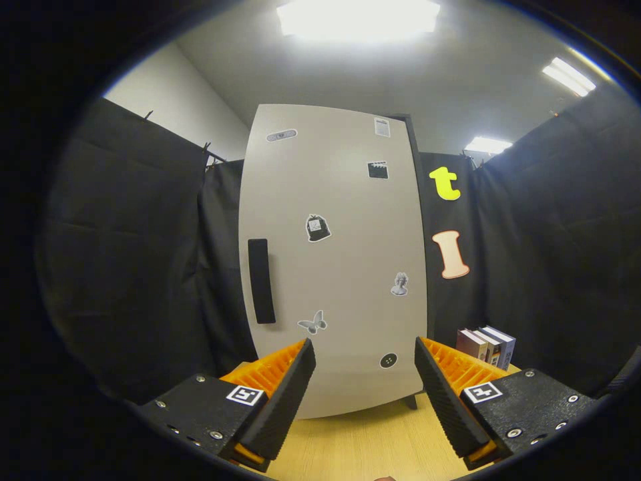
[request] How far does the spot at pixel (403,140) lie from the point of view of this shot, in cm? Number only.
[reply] 41.3
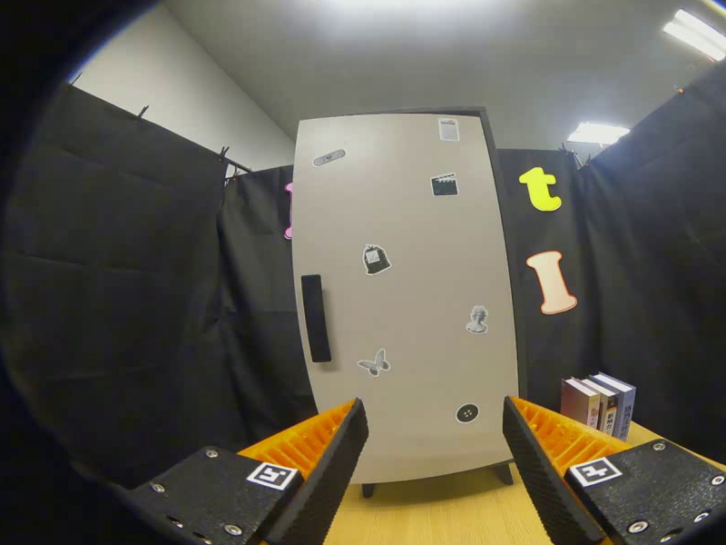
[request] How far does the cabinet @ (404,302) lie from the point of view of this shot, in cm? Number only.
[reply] 47.4
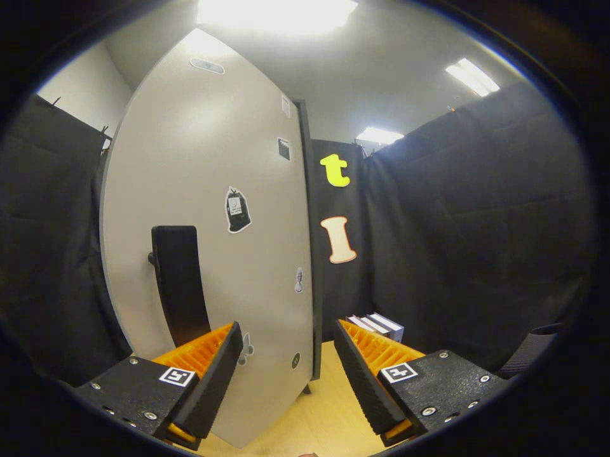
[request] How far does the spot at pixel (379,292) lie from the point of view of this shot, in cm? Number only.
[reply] 131.1
